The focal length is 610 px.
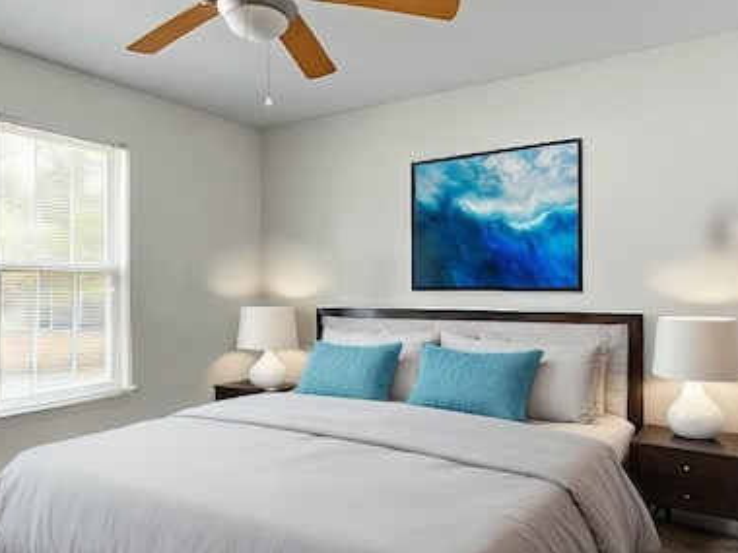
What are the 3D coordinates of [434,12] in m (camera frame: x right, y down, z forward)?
(0.21, -0.87, 2.07)

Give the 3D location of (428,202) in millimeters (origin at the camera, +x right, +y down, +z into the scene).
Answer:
(391, -494, 4205)

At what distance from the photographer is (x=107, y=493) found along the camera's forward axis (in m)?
1.95

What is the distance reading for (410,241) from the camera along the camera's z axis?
430cm

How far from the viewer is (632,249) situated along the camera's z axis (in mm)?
3543

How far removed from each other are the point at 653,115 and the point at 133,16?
109 inches

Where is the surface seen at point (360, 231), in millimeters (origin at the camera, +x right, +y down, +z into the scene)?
(-74, -324, 4538)

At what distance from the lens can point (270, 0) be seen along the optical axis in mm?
1963

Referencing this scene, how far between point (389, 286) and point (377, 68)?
148 cm

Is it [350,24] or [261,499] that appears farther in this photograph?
[350,24]

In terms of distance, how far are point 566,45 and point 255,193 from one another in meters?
2.61

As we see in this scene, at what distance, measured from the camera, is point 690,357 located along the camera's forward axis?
2944 millimetres

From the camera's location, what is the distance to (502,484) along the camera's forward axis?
200cm

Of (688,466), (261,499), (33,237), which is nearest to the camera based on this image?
(261,499)

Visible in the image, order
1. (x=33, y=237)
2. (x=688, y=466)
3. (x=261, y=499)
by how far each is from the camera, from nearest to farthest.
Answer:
(x=261, y=499), (x=688, y=466), (x=33, y=237)

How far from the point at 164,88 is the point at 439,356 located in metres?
2.49

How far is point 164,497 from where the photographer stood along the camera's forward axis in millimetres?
1861

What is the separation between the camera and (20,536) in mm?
2105

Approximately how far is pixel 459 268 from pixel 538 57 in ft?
4.39

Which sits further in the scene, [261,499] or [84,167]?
[84,167]

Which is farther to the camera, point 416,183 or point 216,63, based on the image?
point 416,183

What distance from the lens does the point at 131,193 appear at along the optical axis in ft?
13.0

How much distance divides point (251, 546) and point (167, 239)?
2.98m
